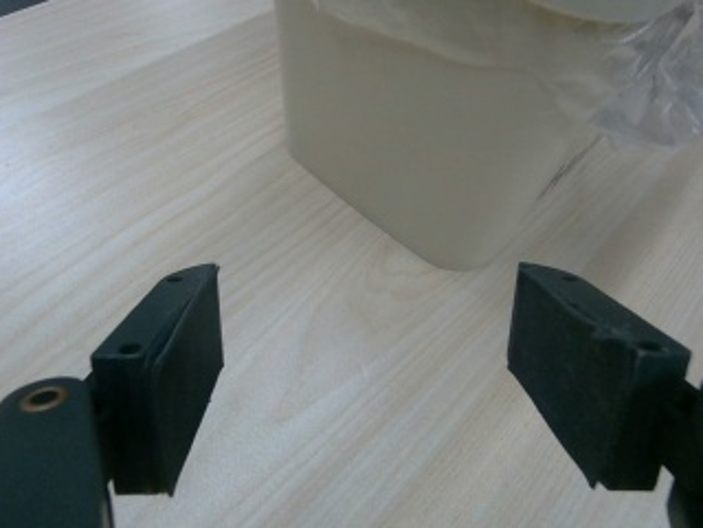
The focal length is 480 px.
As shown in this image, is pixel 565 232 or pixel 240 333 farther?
pixel 565 232

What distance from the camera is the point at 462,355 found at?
0.217 meters

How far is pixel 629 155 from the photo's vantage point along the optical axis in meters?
0.307

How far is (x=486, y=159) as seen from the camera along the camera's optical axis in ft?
0.590

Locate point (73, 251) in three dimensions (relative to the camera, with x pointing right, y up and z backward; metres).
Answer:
(-0.136, 0.006, -0.226)

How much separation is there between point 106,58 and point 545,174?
292 millimetres

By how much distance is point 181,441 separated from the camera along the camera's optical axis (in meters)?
0.078

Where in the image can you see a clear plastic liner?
[657, 75]

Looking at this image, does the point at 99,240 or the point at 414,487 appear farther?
the point at 99,240

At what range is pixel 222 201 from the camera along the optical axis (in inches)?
9.93

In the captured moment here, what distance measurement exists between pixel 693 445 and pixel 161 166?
261 millimetres

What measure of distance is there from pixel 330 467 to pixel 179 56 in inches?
11.18

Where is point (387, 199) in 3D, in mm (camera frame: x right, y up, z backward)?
(17, 31, -232)

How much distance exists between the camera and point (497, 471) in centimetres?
19.0

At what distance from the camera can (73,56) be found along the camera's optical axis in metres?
0.312

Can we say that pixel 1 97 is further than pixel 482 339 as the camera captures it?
Yes

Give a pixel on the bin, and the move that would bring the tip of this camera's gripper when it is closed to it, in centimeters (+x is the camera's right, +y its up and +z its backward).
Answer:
(416, 141), offset (2.1, 5.7, -8.1)

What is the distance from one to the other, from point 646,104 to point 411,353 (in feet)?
0.432

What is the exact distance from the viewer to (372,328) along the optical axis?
0.219 metres
